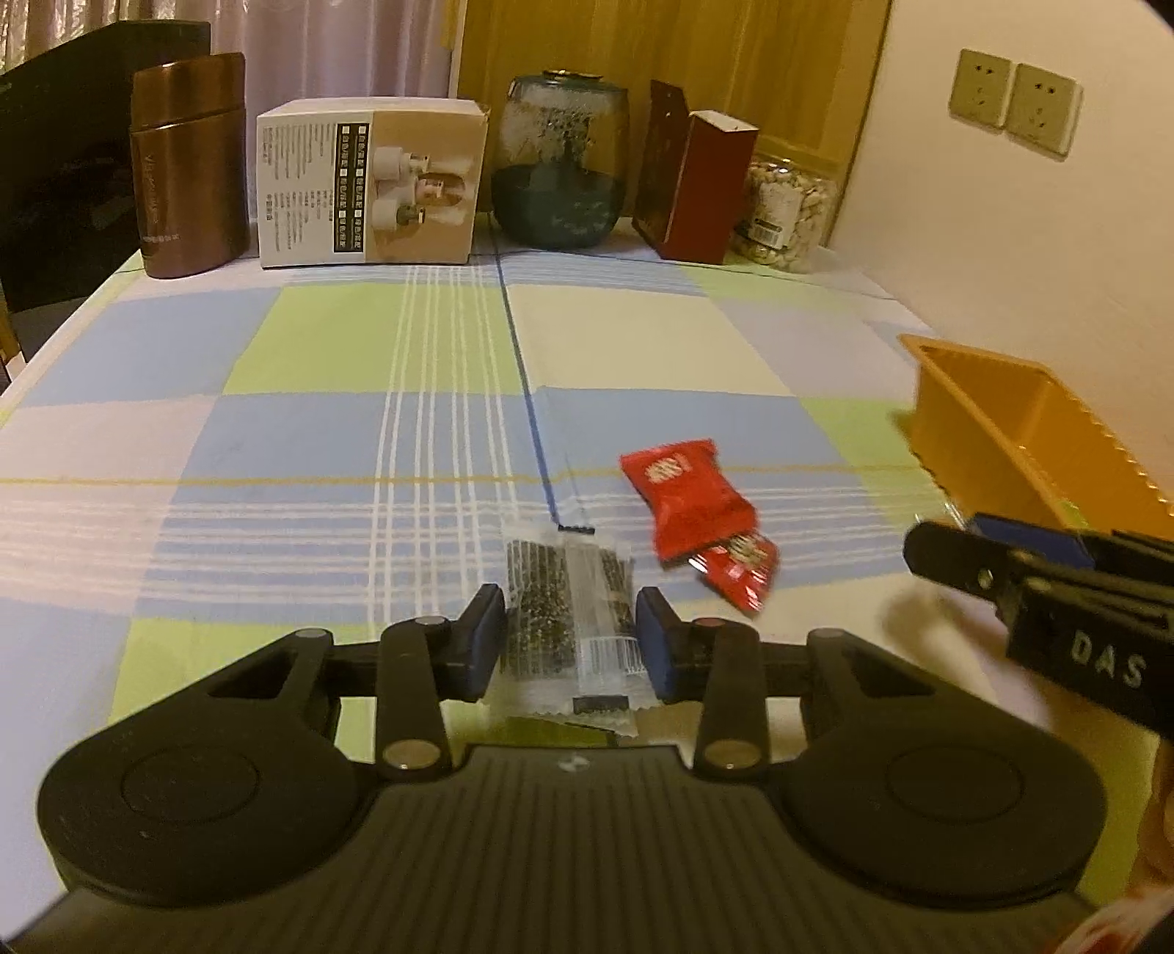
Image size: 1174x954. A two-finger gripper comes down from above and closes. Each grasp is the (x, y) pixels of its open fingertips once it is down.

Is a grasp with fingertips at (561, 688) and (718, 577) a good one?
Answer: No

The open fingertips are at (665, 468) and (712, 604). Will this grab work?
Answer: No

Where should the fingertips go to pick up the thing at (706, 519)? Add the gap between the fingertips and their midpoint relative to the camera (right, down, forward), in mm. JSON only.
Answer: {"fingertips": [[596, 558], [756, 499]], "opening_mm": 89, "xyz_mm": [48, 26, 230]}

